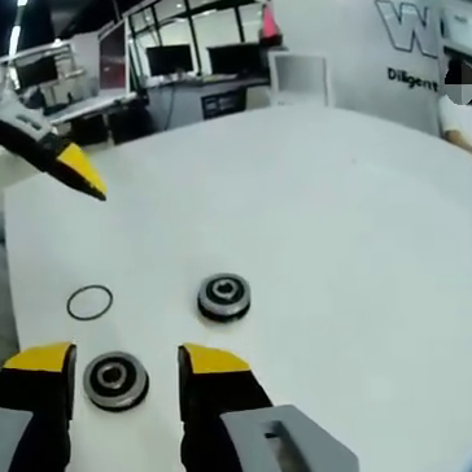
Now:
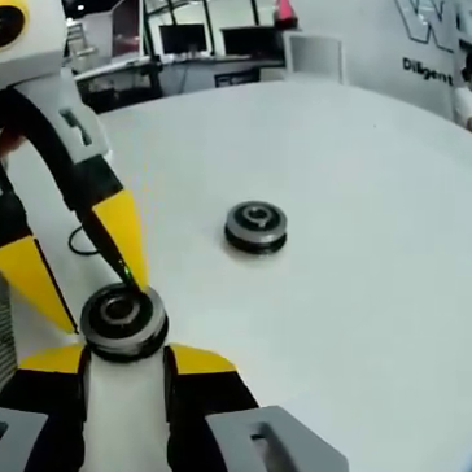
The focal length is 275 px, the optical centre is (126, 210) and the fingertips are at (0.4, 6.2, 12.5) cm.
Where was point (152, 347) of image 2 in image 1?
[138, 400]
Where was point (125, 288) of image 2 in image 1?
[115, 358]
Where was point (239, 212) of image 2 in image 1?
[209, 286]
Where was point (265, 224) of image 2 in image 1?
[231, 297]
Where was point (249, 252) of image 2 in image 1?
[218, 321]
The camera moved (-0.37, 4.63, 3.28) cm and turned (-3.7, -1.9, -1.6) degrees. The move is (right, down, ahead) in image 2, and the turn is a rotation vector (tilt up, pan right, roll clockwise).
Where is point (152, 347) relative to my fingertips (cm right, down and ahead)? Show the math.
In image 1: (138, 400)
Lens distortion: too large to triangulate
Estimated depth ≈ 11.6 cm
Right of the camera ≈ 1.2 cm
Down from the camera ≈ 6.4 cm
From the fingertips = (right, down, depth) - fingertips = (1.2, 6.4, 11.6) - (0.4, 6.2, 12.5) = (0.8, 0.2, -0.9) cm
Would the fingertips close on that exact spot? yes
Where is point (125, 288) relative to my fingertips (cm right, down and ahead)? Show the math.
In image 1: (115, 358)
Lens distortion: too large to triangulate
Estimated depth ≈ 13.6 cm
Right of the camera ≈ -0.1 cm
Down from the camera ≈ 4.0 cm
From the fingertips = (right, down, depth) - fingertips = (-0.1, 4.0, 13.6) - (0.4, 6.2, 12.5) = (-0.5, -2.2, 1.1) cm
Would the fingertips close on that exact spot? no
